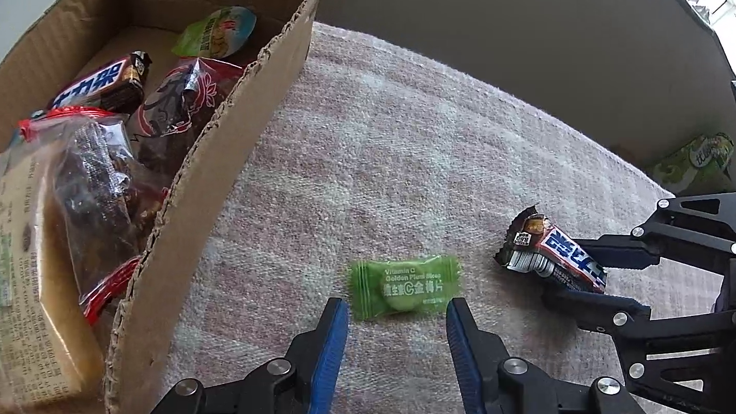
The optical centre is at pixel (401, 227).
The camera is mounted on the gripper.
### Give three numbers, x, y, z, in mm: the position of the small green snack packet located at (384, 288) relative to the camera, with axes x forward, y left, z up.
(130, 5, -26)

